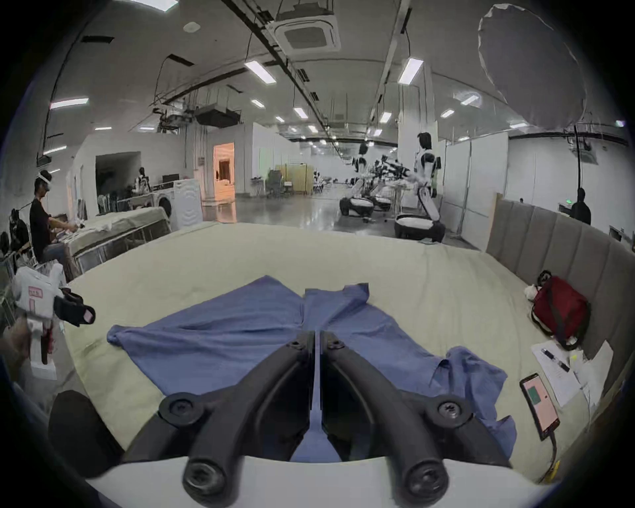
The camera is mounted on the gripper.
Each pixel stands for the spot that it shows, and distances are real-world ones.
[request] How long would a straight line from the point at 416,296 to the point at 206,191 be?
[reply] Somewhere around 8.54 m.
[request] Give me the range from the camera to the point at 207,130.
[reply] Depth: 5.95 m.
[request] Range to the point at 443,368?
[reply] I'd estimate 0.24 m.
